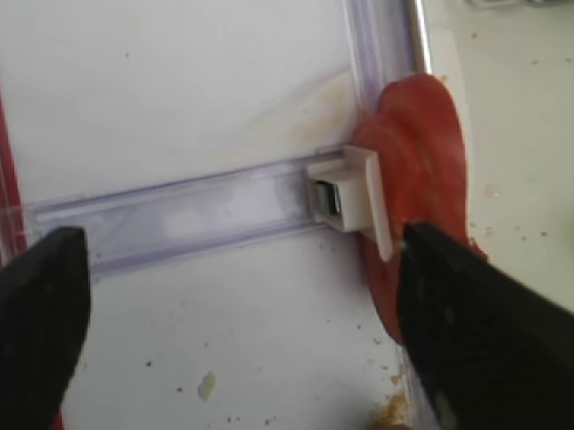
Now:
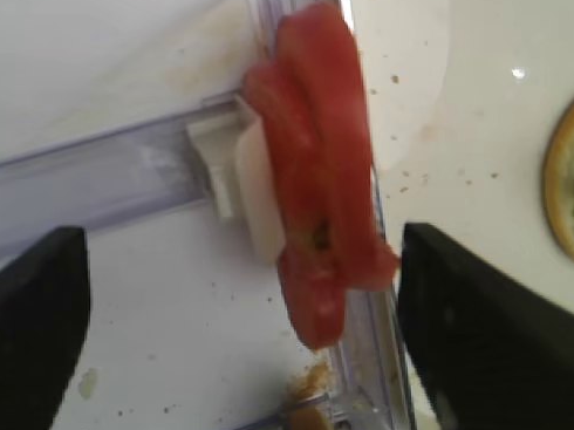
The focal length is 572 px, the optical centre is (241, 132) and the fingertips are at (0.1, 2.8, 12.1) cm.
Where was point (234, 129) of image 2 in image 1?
[343, 169]
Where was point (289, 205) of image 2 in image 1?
[400, 217]
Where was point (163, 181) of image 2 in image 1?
[282, 210]
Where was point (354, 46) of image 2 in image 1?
[450, 99]
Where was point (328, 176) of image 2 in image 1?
[433, 193]
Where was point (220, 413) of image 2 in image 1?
out of view
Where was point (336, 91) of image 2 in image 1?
[440, 127]
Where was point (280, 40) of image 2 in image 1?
[384, 102]
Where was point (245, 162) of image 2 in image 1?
[371, 180]
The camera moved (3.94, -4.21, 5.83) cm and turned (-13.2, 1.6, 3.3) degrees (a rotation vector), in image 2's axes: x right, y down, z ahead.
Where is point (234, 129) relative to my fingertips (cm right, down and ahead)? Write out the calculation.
Same point in image 1: (343, 169)
Lens distortion: small
With the camera's turn undone = (343, 169) rotated by (13.2, -1.6, -3.3) degrees = (326, 31)
Disparity in y = 31 - 129 = -98 px
Pixels from centre = 31 - 132 = -101 px
Depth = (focal length * move down - pixels from centre * move ahead) / disparity = (572 * (-4.21) - (-101) * 5.83) / (-98) = (-2408.12 - (-588.83)) / (-98) = -1819.29 / (-98) = 18.6 cm
Right of the camera = (x - centre x) * depth / focal length = (234 - 241) * 18.6 / 572 = -0.2 cm
Down from the camera = (y - centre y) * depth / focal length = (129 - 132) * 18.6 / 572 = -0.1 cm
From the fingertips = (right, down, depth) - fingertips = (-0.2, -0.1, 18.6) - (0.1, 2.8, 12.1) = (-0.3, -2.9, 6.5) cm
Between the fingers? no
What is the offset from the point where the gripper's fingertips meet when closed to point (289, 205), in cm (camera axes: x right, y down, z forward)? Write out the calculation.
Same point in image 1: (400, 217)
Lens distortion: small
With the camera's turn undone = (400, 217) rotated by (13.2, -1.6, -3.3) degrees = (383, 76)
Disparity in y = 76 - 205 = -129 px
Pixels from centre = 76 - 132 = -56 px
Depth = (focal length * move down - pixels from centre * move ahead) / disparity = (572 * (-4.21) - (-56) * 5.83) / (-129) = (-2408.12 - (-326.48)) / (-129) = -2081.64 / (-129) = 16.1 cm
Right of the camera = (x - centre x) * depth / focal length = (289 - 241) * 16.1 / 572 = 1.4 cm
Down from the camera = (y - centre y) * depth / focal length = (205 - 132) * 16.1 / 572 = 2.1 cm
From the fingertips = (right, down, depth) - fingertips = (1.4, 2.1, 16.1) - (0.1, 2.8, 12.1) = (1.3, -0.7, 4.0) cm
Between the fingers? no
